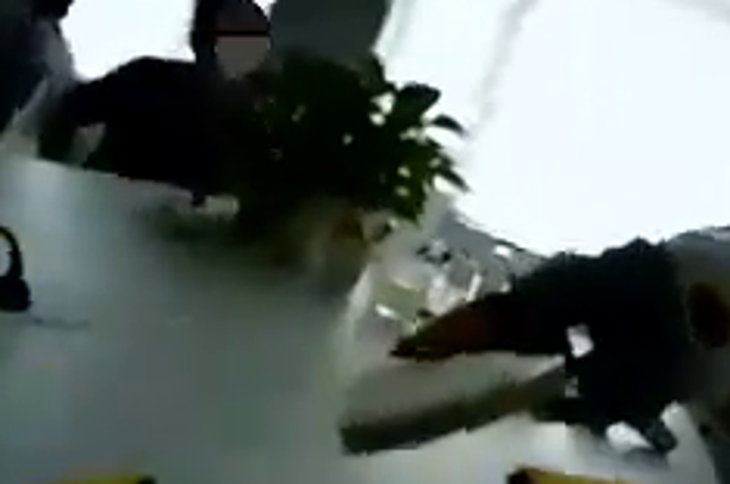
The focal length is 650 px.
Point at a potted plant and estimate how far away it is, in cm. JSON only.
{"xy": [349, 156], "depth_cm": 102.2}
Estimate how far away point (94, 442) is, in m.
0.311
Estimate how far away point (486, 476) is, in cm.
46.5
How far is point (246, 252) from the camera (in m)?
1.064
